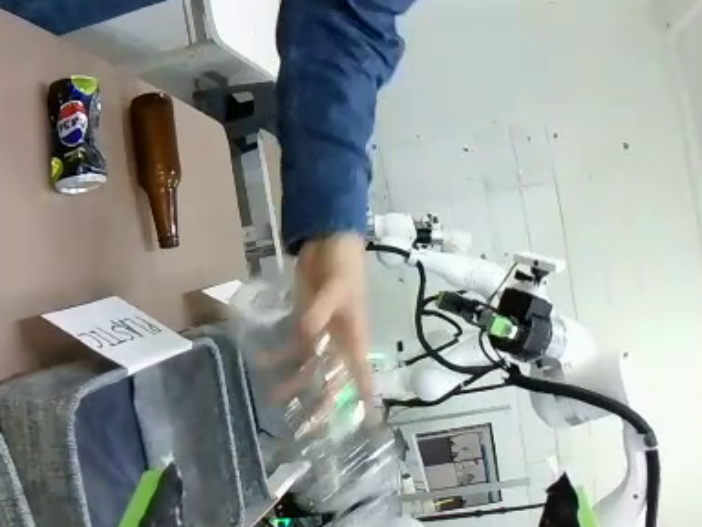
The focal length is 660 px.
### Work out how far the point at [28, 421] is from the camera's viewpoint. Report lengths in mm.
430 millimetres

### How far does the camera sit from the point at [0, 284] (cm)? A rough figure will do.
51 centimetres

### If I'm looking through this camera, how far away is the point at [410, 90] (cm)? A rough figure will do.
339 centimetres

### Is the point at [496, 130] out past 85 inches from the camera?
yep

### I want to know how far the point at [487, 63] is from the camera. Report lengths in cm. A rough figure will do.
327 centimetres

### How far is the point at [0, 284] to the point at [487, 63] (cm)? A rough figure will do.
312 centimetres

